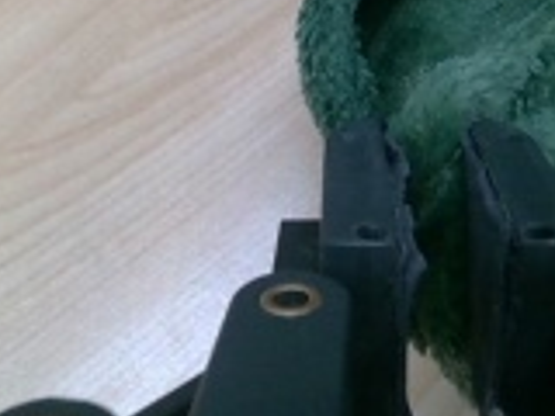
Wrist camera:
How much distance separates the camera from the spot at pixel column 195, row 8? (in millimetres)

Depth: 221 millimetres.

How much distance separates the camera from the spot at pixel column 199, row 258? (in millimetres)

Depth: 201 millimetres.

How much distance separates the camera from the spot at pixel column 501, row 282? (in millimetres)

Depth: 75 millimetres.

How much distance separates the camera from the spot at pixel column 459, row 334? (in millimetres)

Depth: 93 millimetres.

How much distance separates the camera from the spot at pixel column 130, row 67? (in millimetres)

Depth: 217 millimetres.

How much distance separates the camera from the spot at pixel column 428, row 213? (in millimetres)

Depth: 93 millimetres.

